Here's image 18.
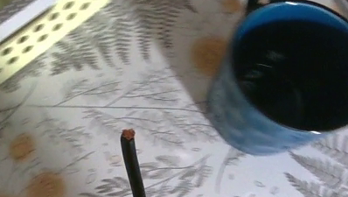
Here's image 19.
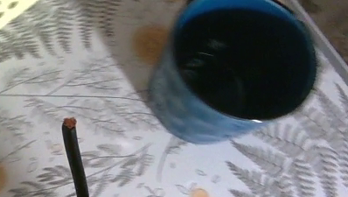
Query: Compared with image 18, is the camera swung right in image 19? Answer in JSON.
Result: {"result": "yes"}
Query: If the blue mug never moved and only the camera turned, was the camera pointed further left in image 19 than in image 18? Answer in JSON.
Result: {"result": "no"}
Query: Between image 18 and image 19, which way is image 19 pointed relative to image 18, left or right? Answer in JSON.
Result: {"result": "right"}
